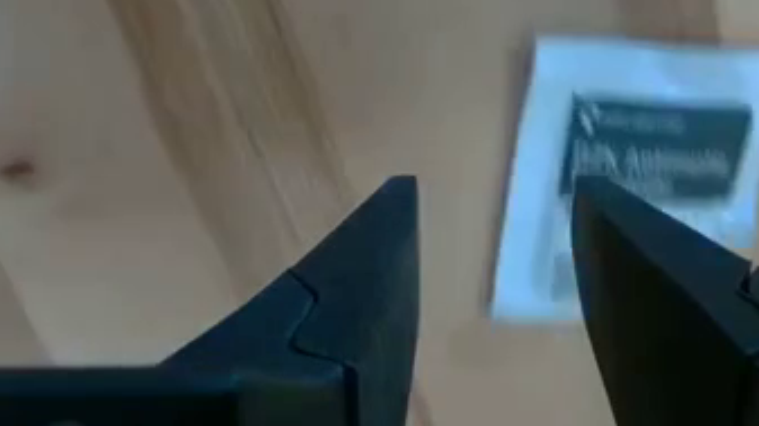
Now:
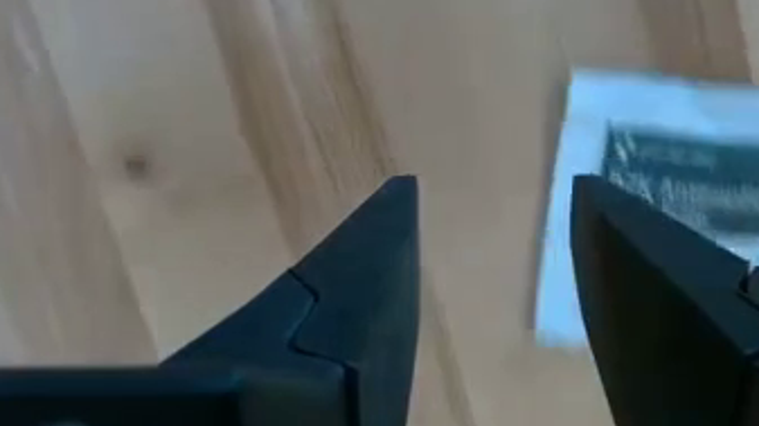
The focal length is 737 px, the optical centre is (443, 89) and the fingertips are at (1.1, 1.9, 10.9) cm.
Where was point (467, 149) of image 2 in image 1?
[420, 129]
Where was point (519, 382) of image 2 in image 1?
[470, 362]
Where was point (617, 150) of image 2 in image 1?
[583, 121]
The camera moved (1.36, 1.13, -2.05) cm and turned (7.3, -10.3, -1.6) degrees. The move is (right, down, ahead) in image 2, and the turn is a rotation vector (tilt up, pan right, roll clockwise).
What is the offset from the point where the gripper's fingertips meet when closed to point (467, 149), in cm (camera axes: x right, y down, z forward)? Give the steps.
In image 1: (420, 129)
Lens distortion: small
With the camera's turn undone = (420, 129) rotated by (-7.3, 10.3, 1.6) degrees = (552, 227)
Shift in x = 552 - 467 = 85 px
Pixels from centre = 552 - 443 = 109 px
Depth = (focal length · move right - pixels from centre · move ahead) / shift = (737 · 1.36 - 109 · (-2.05)) / 85 = (1002.32 - (-223.45)) / 85 = 1225.77 / 85 = 14.4 cm
Right of the camera = (x - centre x) · depth / focal length = (467 - 443) · 14.4 / 737 = 0.5 cm
Down from the camera = (y - centre y) · depth / focal length = (149 - 89) · 14.4 / 737 = 1.2 cm
From the fingertips = (right, down, depth) - fingertips = (0.5, 1.2, 14.4) - (1.1, 1.9, 10.9) = (-0.6, -0.7, 3.5) cm
Between the fingers? no
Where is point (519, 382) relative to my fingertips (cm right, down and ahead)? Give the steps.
In image 1: (470, 362)
Lens distortion: small
With the camera's turn undone = (470, 362) rotated by (-7.3, 10.3, 1.6) degrees = (601, 485)
Shift in y = 485 - 382 = 103 px
Pixels from centre = 485 - 89 = 396 px
Depth = (focal length · move down - pixels from centre · move ahead) / shift = (737 · 1.13 - 396 · (-2.05)) / 103 = (832.81 - (-811.8)) / 103 = 1644.61 / 103 = 16.0 cm
Right of the camera = (x - centre x) · depth / focal length = (519 - 443) · 16.0 / 737 = 1.6 cm
Down from the camera = (y - centre y) · depth / focal length = (382 - 89) · 16.0 / 737 = 6.4 cm
From the fingertips = (right, down, depth) - fingertips = (1.6, 6.4, 16.0) - (1.1, 1.9, 10.9) = (0.5, 4.5, 5.1) cm
Between the fingers? no
